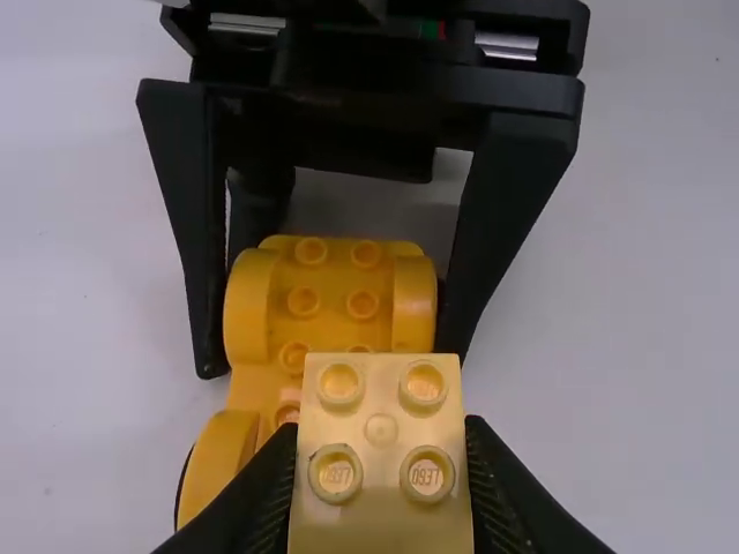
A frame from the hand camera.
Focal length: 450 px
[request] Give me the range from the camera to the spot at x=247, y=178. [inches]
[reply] 5.2 in.
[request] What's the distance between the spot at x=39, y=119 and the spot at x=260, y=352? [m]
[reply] 0.165 m.
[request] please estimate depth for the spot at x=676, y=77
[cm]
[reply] 20.6 cm.
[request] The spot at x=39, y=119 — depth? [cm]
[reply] 19.3 cm.
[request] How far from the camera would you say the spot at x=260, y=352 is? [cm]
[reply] 11.7 cm.
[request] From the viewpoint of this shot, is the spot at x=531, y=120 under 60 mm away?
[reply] No.
